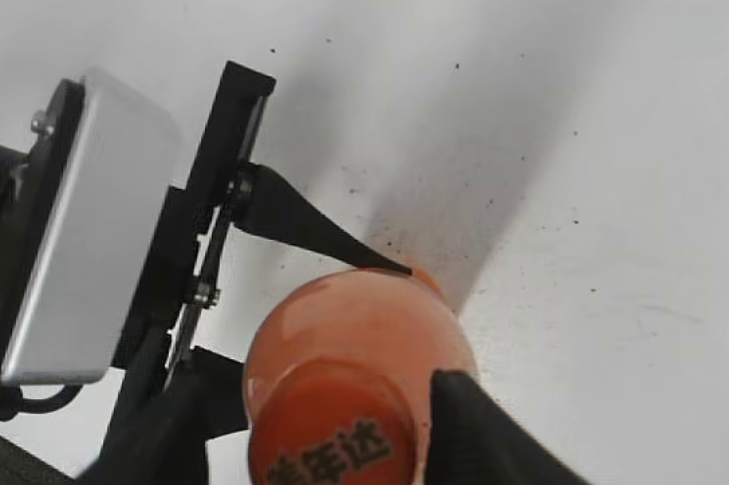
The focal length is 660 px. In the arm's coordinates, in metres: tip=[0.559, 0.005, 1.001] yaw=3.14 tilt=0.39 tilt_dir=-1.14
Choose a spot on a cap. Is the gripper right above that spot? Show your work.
Cap: at (334, 466)
Spot straight below the gripper: (318, 424)
Gap right in the picture: about 0.004 m
Gap up in the picture: about -0.004 m
Picture right, in the arm's axes = (cos(yaw), sin(yaw)) = (cos(3.14), sin(3.14)) = (-1.000, 0.002)
Picture up, in the arm's axes = (-sin(yaw), cos(yaw)) = (-0.002, -1.000)
Move = gap right * picture right + gap up * picture up = 0.004 * (-1.000, 0.002) + (-0.004) * (-0.002, -1.000) = (-0.004, 0.004) m
Goal = tip + move = (0.559, 0.005) + (-0.004, 0.004) = (0.555, 0.009) m
Length of the move = sqrt((-0.004)^2 + 0.004^2) = 0.006 m
Lined up (within 0.02 m)? 0.006 < 0.02, so yes
